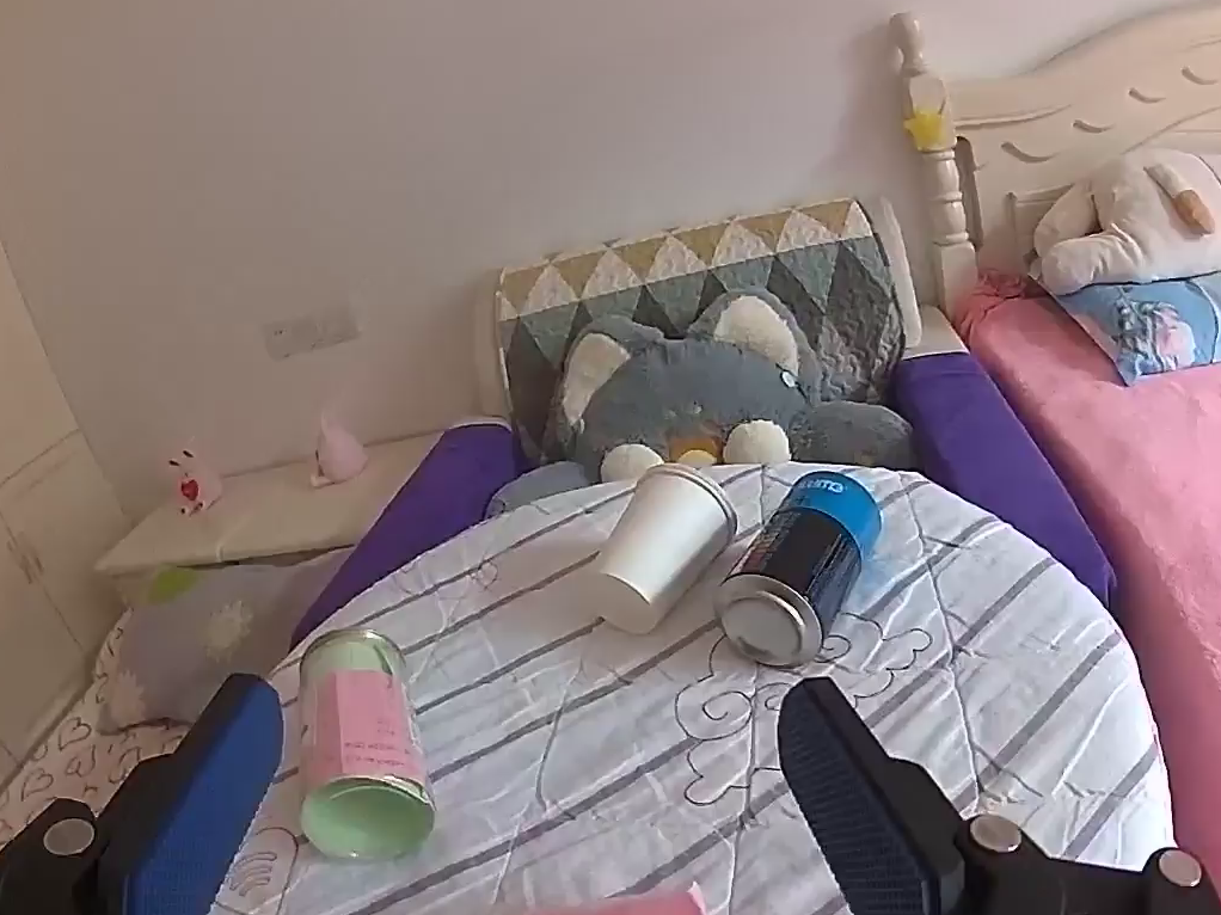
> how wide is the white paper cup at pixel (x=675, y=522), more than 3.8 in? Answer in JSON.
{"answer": false}
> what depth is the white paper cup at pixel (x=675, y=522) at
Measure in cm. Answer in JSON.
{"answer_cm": 45.4}
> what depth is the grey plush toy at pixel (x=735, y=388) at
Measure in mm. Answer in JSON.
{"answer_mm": 1021}
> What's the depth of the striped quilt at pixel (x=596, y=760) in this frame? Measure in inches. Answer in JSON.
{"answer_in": 14.5}
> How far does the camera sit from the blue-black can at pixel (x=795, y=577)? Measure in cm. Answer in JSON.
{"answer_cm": 36.2}
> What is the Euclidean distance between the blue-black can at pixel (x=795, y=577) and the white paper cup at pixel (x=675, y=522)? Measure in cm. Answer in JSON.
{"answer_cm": 10.6}
